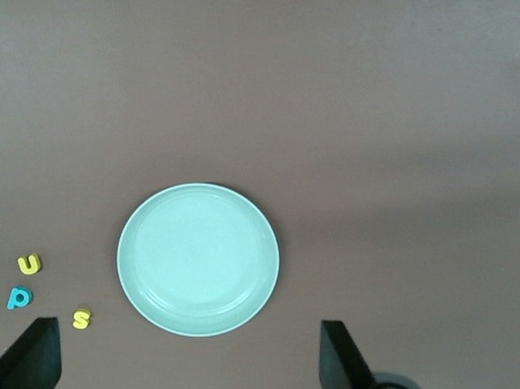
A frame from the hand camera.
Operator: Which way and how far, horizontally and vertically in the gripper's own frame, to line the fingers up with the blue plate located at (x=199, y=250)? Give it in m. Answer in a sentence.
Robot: The sideways and vertical offset from the gripper's axis to the blue plate located at (x=199, y=250) is 0.016 metres to the left and 0.088 metres down.
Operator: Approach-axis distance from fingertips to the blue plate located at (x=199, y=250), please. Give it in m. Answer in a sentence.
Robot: Along the gripper's pointing direction, the blue plate located at (x=199, y=250) lies ahead of the fingertips by 0.387 metres.
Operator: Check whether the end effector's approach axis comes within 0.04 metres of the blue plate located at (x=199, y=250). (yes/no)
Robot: no
